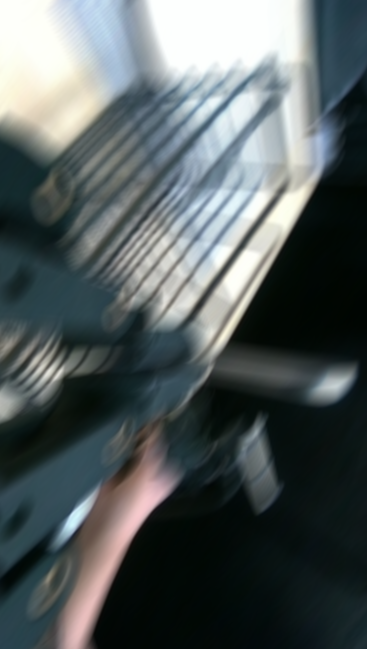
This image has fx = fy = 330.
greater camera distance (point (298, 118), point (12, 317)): Point (298, 118).
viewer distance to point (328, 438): 1061 millimetres.
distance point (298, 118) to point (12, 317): 582 millimetres.
